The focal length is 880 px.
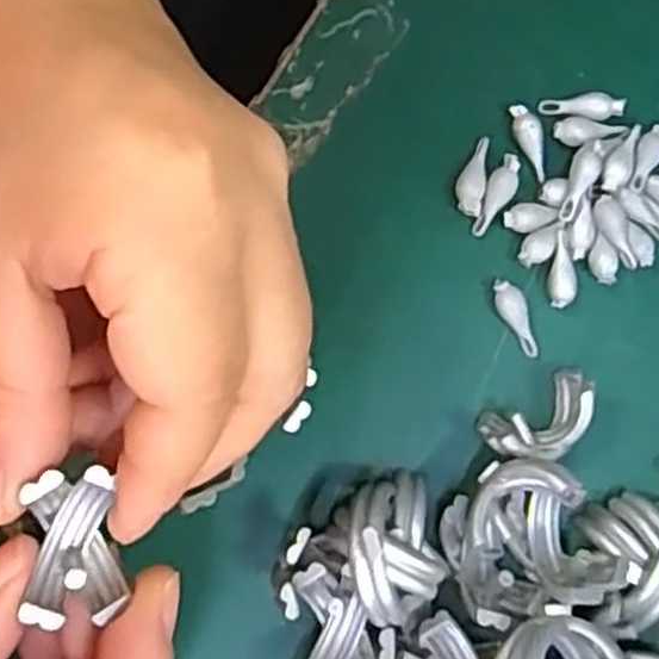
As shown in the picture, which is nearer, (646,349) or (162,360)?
(162,360)

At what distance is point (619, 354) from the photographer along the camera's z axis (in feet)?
0.768

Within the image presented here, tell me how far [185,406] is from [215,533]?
81mm

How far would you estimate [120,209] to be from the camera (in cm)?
14.6

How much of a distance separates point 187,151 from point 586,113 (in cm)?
13.1

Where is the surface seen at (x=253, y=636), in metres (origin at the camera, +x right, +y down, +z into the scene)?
(-0.019, 0.076, 0.231)

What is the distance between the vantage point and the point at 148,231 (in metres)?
0.146

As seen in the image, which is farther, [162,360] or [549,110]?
[549,110]

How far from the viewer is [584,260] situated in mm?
231

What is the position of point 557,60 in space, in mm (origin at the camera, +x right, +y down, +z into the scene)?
(65, -76, 240)

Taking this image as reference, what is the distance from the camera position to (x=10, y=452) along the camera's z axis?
0.177 meters

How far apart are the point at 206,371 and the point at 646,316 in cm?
13.2

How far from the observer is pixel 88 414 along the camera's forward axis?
19.7cm

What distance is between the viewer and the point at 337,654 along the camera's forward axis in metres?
0.213

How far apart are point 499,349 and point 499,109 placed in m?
0.066

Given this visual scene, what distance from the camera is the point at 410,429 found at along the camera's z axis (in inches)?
9.22

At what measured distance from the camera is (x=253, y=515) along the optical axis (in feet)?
0.759

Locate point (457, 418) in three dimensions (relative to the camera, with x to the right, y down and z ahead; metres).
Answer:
(0.034, 0.023, 0.234)

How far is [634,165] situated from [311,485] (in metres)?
0.120

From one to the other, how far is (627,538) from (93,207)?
15.0cm
